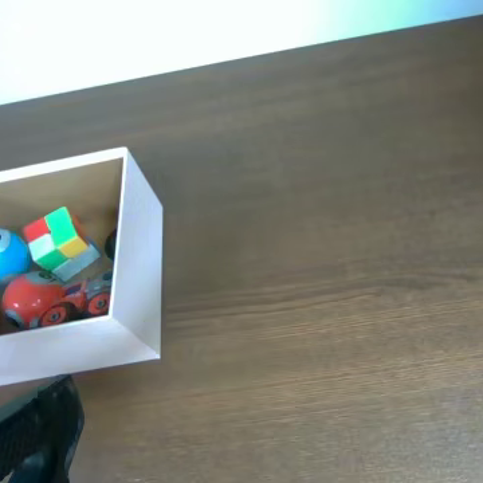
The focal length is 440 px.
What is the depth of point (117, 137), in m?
0.60
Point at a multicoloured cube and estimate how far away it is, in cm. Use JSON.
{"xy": [63, 252], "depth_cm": 45.4}
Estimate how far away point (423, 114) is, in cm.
54.8
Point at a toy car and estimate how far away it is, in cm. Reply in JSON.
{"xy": [43, 303], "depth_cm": 41.3}
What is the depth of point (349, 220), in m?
0.48
